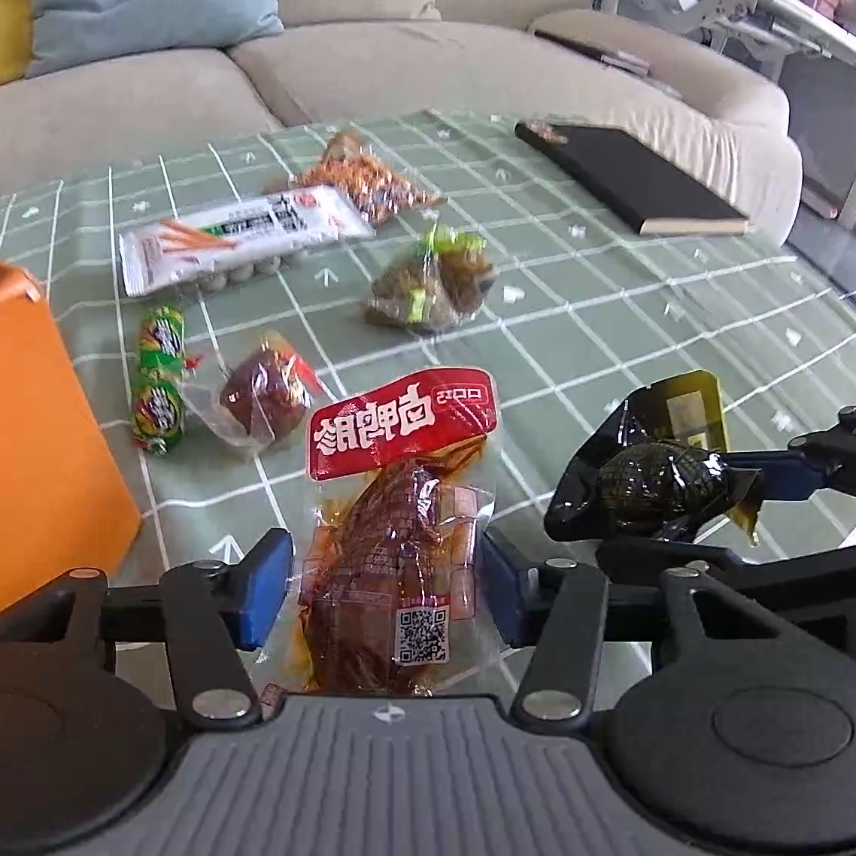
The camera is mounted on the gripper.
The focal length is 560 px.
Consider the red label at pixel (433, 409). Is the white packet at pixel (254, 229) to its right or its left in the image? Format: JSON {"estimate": "left"}
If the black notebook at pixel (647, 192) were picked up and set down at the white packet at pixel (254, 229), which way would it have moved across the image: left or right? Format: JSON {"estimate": "left"}
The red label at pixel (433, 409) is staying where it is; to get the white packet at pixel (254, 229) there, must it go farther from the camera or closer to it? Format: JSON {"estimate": "closer"}
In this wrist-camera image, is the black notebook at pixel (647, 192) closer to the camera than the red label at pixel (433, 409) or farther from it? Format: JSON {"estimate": "farther"}
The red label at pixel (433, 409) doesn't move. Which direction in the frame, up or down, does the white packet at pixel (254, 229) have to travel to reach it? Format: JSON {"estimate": "down"}
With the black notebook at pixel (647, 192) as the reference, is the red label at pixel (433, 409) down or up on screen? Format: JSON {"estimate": "down"}
